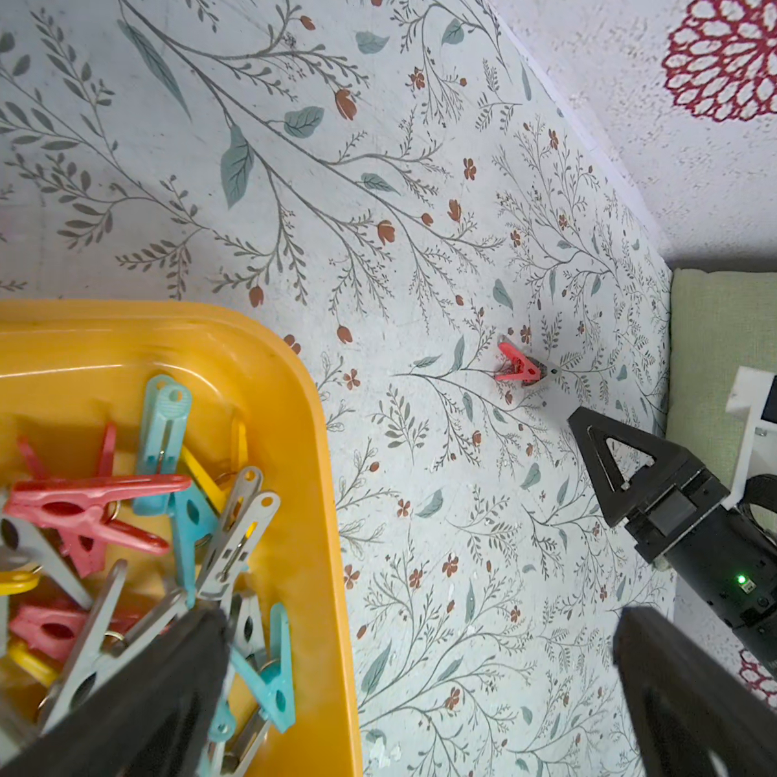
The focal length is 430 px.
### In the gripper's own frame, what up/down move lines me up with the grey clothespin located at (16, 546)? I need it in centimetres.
down: 3.4 cm

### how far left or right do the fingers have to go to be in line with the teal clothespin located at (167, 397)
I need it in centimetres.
left: 10.8 cm

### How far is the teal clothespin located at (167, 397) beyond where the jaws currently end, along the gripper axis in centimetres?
9.5 cm

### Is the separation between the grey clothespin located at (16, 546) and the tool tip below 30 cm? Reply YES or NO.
YES

